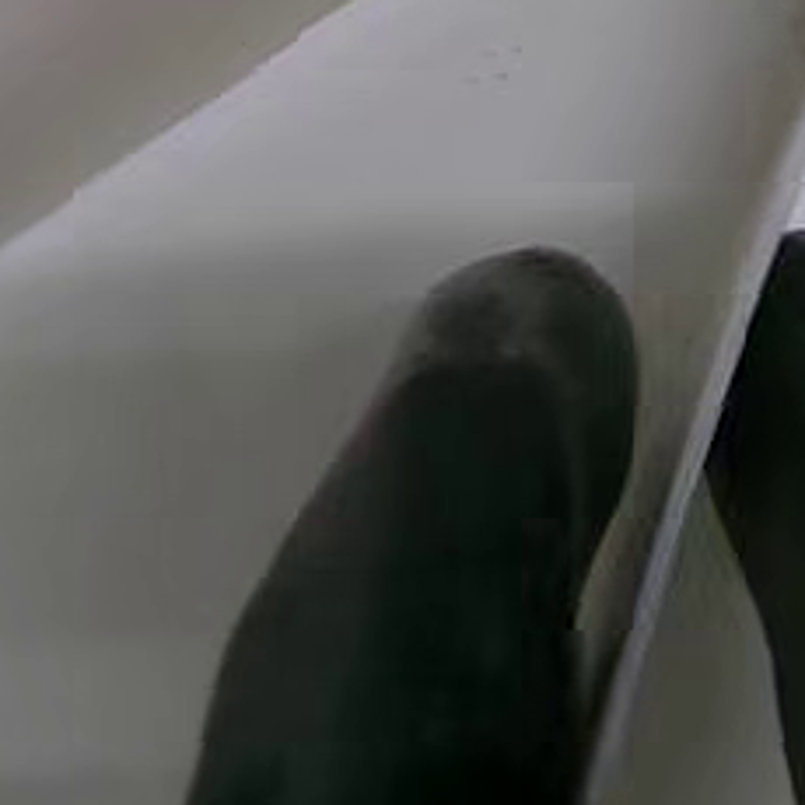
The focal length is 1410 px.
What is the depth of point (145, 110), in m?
0.12
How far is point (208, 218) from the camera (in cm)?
12.3
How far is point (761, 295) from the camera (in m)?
0.09
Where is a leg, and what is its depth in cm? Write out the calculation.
Location: (439, 579)
Edge pixels: (230, 653), (575, 690)
Size in the image = sqrt((575 - 230)**2 + (690 - 653)**2) = 347 px
Real size ~ 1.6 cm
Depth = focal length * real size / size in the image = 1410 * 1.6 / 347 = 6.5 cm
